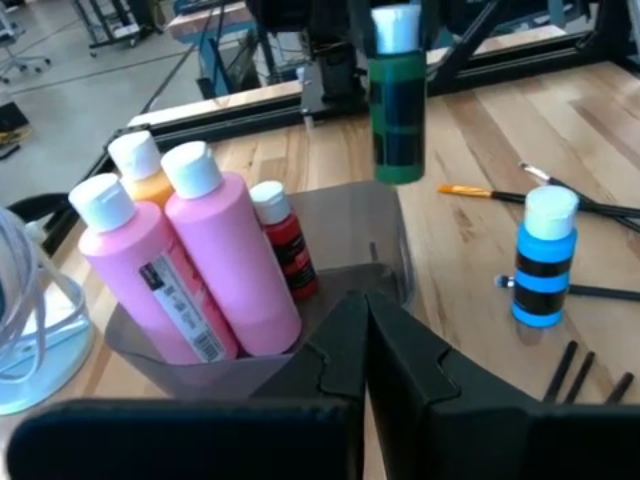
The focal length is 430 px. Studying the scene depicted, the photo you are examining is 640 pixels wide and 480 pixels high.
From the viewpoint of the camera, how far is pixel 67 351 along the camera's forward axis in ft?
1.19

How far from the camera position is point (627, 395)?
24.5 cm

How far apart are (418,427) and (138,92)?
14.024ft

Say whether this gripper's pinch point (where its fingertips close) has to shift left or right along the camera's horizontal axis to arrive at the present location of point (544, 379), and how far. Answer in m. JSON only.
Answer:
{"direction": "right", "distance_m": 0.128}

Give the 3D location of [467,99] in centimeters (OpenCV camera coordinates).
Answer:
(19.8, -18.8, 57.5)

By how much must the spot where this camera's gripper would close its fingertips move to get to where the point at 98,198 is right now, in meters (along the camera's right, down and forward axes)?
(-0.128, -0.042, 0.117)

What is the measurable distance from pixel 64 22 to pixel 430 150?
257.71 inches

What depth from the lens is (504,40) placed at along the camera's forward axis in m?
0.66

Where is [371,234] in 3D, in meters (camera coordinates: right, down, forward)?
(0.043, -0.005, 0.362)

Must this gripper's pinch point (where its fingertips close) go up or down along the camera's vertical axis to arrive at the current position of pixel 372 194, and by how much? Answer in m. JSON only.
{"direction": "up", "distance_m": 0.055}

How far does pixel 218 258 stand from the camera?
0.26 metres

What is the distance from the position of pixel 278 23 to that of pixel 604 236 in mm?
300

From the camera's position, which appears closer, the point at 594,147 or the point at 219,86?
the point at 594,147

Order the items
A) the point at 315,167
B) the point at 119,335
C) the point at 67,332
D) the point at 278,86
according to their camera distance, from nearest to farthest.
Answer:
the point at 119,335
the point at 67,332
the point at 315,167
the point at 278,86

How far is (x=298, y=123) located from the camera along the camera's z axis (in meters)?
0.64

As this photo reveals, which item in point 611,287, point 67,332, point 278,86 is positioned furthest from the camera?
point 278,86

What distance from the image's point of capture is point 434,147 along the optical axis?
503 millimetres

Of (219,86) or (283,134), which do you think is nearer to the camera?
(283,134)

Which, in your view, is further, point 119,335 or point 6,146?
point 6,146

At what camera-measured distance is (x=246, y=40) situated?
7.018 feet

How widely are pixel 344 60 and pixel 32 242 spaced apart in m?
0.43

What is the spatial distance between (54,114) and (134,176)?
14.519 feet

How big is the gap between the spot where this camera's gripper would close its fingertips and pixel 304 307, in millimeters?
249

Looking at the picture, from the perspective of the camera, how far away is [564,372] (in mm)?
262

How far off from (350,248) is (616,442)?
337 millimetres

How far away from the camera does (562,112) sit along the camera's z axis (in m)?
0.50

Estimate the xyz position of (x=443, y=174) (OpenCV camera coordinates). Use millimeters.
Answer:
(131, -70, 457)
